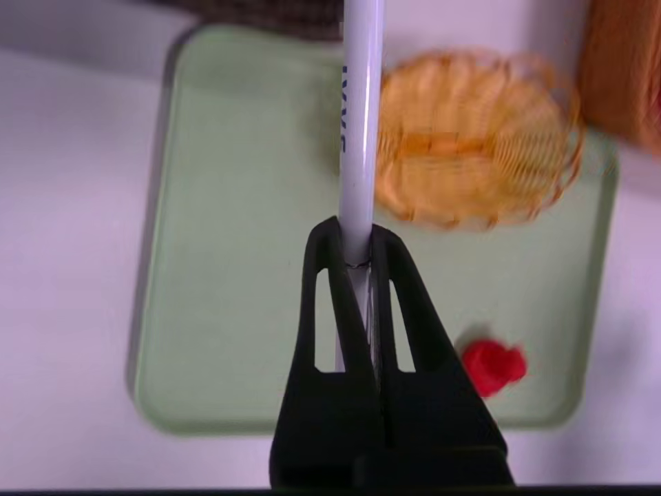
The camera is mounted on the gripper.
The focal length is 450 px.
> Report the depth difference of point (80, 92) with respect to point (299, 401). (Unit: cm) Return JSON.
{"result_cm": 18.7}
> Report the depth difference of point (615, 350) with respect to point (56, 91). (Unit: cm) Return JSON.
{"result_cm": 17.7}
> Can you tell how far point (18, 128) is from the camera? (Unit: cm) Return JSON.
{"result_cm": 25.6}
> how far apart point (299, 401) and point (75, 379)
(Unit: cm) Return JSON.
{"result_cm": 25.6}
